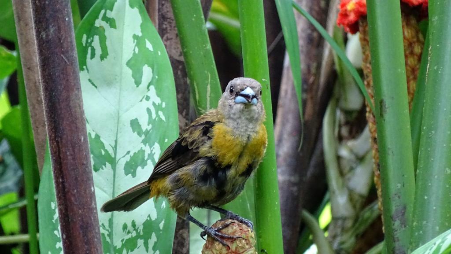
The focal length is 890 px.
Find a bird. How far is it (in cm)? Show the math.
Location: (208, 160)
Edge pixels: (111, 211), (261, 101)
Apparent size = sqrt((261 - 111)^2 + (211 - 101)^2) = 186 px
Real size ≈ 13.0 cm
Distance = focal length * real size / apparent size = 890 * 13.0 / 186 = 62.2 cm
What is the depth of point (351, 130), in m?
0.77
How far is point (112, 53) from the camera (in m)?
0.54
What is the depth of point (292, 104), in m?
0.78
